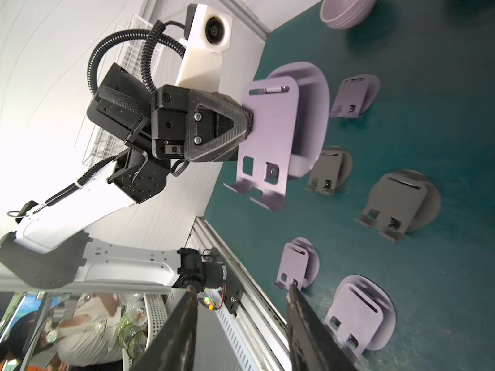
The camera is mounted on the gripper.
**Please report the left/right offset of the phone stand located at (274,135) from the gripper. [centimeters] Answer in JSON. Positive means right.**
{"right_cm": 2.0}

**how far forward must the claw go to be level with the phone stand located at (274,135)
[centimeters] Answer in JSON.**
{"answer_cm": 8.5}

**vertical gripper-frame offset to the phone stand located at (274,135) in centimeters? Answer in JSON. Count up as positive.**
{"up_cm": 4.8}

